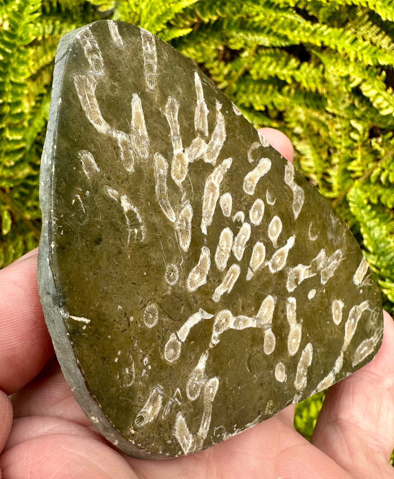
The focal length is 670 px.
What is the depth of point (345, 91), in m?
0.19
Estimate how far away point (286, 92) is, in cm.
18.9
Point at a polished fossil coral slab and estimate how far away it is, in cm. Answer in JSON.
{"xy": [185, 255], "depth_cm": 13.3}
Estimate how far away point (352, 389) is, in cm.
16.7
